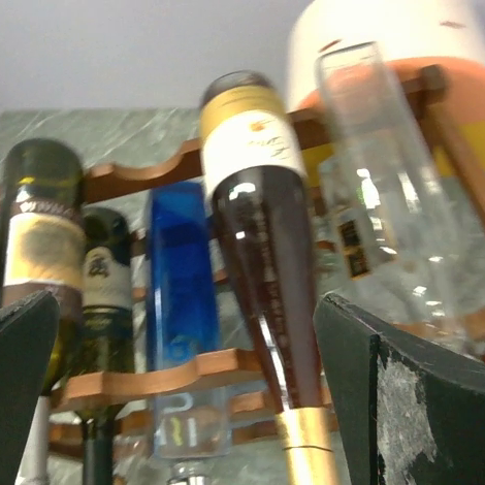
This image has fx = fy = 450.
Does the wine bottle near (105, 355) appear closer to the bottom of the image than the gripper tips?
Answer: yes
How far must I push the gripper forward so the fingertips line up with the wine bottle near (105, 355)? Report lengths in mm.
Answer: about 108mm
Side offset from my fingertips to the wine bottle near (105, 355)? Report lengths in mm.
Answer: left: 86mm
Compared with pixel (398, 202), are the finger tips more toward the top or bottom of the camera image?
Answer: bottom
